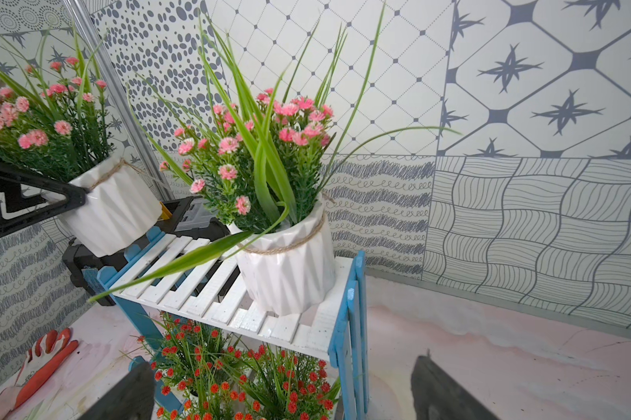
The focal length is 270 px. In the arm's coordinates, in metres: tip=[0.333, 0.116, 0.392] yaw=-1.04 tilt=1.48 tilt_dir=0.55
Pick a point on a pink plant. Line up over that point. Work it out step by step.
Pink plant: at (63, 127)
Going straight down, the gripper lands: below the image
Gap right in the image ≈ -0.180 m
Gap up in the image ≈ 0.181 m
Image right, in the arm's axes = (cos(yaw), sin(yaw)) = (cos(-1.04), sin(-1.04)) = (0.506, -0.862)
Image up, in the arm's axes = (-sin(yaw), cos(yaw)) = (0.862, 0.506)
Move = gap right × image right + gap up × image up = -0.180 × (0.506, -0.862) + 0.181 × (0.862, 0.506) = (0.065, 0.247) m
New position = tip + move = (0.333, 0.116) + (0.065, 0.247) = (0.398, 0.363) m
Distance to move = √(0.065² + 0.247²) = 0.255 m
Lined up to begin with (within 0.02 m)? 0.255 ≥ 0.02, so no
